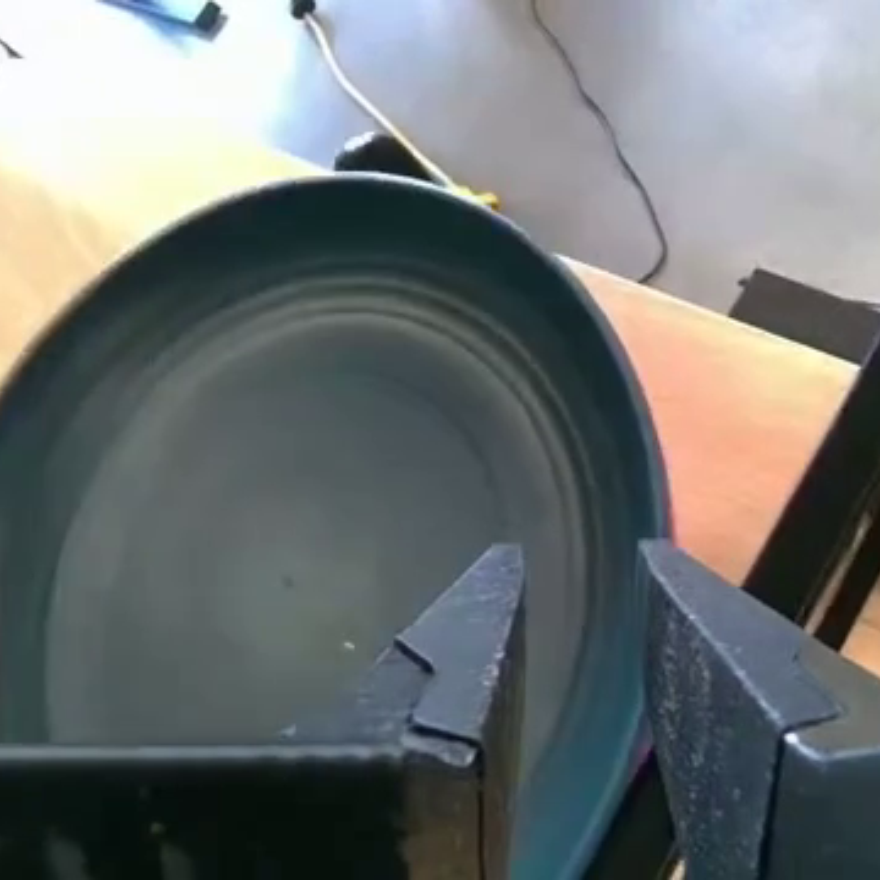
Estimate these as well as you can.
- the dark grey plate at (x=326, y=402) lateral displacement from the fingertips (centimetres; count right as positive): -5.5
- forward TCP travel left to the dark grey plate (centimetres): 9.1
